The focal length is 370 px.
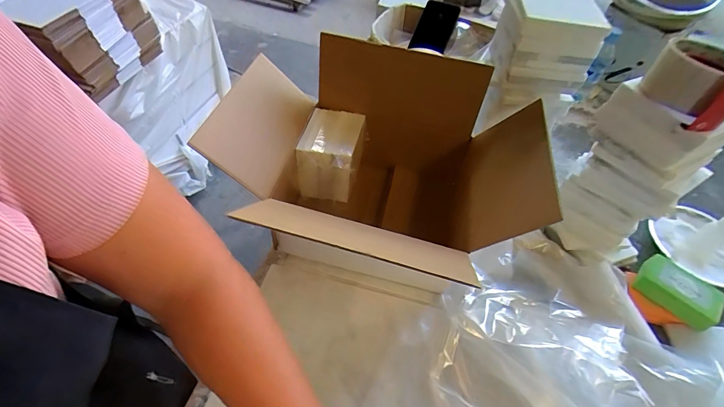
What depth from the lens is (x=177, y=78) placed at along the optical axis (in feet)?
4.113

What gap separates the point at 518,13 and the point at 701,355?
1.545 feet

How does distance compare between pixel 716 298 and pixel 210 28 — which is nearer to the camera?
pixel 716 298

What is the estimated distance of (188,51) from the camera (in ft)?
4.057

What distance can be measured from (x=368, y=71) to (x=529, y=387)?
18.49 inches

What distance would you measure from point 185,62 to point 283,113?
0.946 m

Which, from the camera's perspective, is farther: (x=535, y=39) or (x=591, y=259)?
(x=591, y=259)

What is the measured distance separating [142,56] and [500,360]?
3.893 feet

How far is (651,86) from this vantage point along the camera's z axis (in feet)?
1.231

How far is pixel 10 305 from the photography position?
169 mm

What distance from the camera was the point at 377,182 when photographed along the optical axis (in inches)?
26.18

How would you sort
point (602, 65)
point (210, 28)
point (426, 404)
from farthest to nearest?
point (210, 28), point (602, 65), point (426, 404)

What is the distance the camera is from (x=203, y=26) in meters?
1.281

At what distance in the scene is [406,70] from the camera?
1.734ft

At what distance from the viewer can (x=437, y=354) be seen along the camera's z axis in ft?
1.473

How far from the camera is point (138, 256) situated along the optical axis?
0.248 meters

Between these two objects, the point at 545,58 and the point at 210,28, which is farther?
the point at 210,28

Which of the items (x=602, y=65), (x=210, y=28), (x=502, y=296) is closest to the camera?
(x=502, y=296)

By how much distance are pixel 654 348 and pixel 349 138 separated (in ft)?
1.493

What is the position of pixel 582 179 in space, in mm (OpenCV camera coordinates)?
(280, -30, 469)

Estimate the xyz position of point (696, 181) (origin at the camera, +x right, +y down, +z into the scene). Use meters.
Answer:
(0.376, -0.024, 0.415)

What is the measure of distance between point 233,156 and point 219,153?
0.052 feet

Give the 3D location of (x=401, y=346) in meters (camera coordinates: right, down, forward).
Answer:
(0.050, 0.179, 0.463)
